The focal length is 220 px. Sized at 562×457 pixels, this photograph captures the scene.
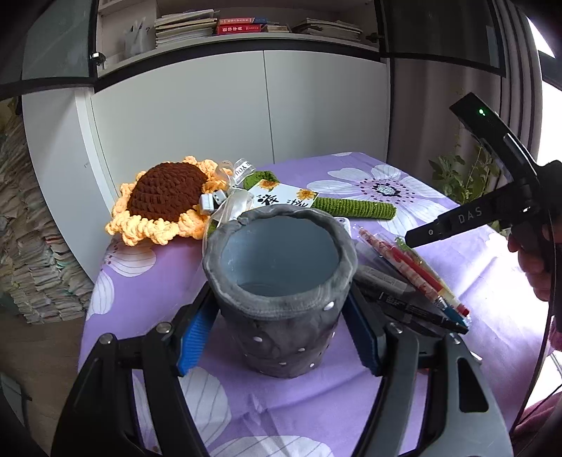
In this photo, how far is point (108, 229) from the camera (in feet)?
0.736

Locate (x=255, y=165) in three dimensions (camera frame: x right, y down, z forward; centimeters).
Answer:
(-8.7, -20.5, 66.4)

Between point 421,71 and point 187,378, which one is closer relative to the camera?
point 187,378

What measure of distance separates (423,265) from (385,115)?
31.83 inches

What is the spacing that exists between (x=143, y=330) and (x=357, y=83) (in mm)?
880

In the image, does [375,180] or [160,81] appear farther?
[160,81]

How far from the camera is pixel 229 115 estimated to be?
54.4 cm

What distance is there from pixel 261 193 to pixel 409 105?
0.830 meters

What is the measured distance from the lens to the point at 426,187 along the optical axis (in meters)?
0.344

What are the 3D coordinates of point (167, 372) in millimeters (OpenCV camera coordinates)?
(-37, 45, 50)

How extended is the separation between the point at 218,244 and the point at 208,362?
0.109 m

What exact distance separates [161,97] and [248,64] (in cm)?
25.8

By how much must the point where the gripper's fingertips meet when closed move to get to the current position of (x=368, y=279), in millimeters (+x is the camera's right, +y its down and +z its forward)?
(79, 11, 52)

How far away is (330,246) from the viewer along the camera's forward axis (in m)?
0.099

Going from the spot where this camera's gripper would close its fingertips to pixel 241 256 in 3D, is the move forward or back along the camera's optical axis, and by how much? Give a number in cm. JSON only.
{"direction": "back", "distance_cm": 2.0}

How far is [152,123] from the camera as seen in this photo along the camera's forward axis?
463 millimetres

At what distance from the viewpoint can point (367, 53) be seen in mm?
580

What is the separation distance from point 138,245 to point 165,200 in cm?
9.0

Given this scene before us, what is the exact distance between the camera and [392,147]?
0.845m

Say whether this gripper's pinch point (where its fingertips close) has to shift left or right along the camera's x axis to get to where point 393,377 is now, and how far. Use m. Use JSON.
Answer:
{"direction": "right", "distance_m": 0.035}

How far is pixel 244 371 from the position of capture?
0.434 ft

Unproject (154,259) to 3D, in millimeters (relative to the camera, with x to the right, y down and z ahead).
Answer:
(-164, 38, 241)

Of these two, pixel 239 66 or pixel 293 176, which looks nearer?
pixel 293 176

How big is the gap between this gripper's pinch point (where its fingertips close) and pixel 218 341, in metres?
0.080

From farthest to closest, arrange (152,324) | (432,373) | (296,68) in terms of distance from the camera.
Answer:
1. (296,68)
2. (152,324)
3. (432,373)

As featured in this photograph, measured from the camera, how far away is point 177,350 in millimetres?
64

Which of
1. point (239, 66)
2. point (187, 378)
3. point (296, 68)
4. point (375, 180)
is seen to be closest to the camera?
point (187, 378)
